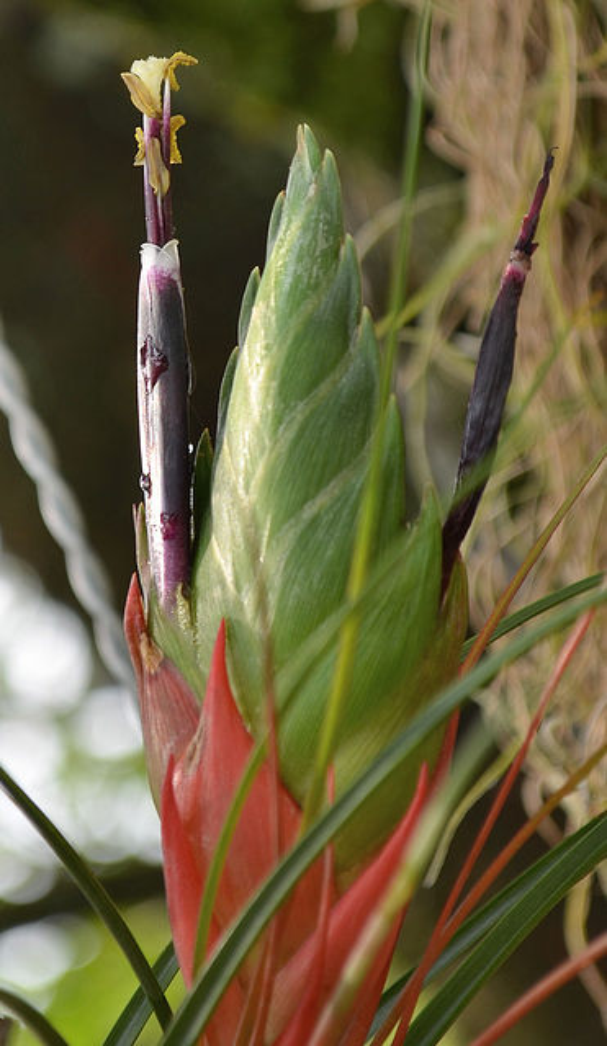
Prompt: distance from the tillandsia punctulata @ x=288, y=600 to the purple flower bud @ x=491, y=383, in cm? Number only.
Response: 2.7

Prompt: How far does the camera sit from the tillandsia punctulata @ x=288, y=600, in cm? Number only.
Response: 14.3

Prompt: How far does the dark purple flower stalk @ x=162, y=337 sit from pixel x=319, y=254, in cm? Number only.
Response: 1.7

Prompt: How far away does the purple flower bud @ x=491, y=383 sit from the point where this was shot, in cm? Number only.
Response: 14.5

Prompt: From where this photo was taken, how far away is the dark purple flower stalk @ x=162, y=337, in cm? Number only.
Response: 15.2

Prompt: Calculate the distance from pixel x=246, y=875 to pixel x=311, y=407. I need it in cm. Number only.
Response: 4.3

Prompt: What is the depth value of pixel x=246, y=875, in cm? Number only.
Response: 14.5

